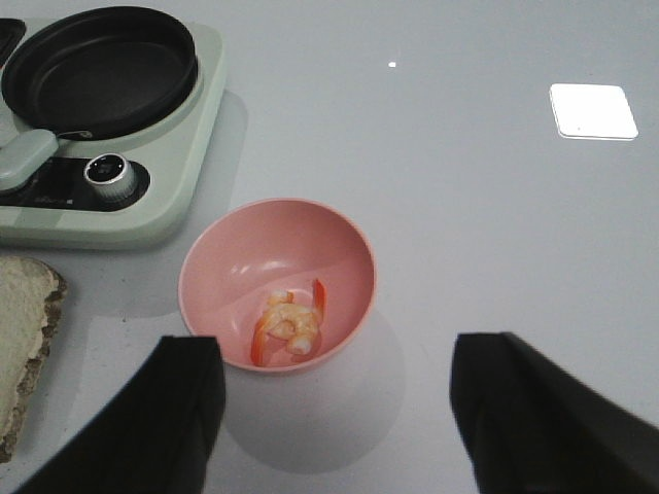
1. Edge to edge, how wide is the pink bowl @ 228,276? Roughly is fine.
13 cm
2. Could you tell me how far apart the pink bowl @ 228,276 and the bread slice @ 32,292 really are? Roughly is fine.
14 cm
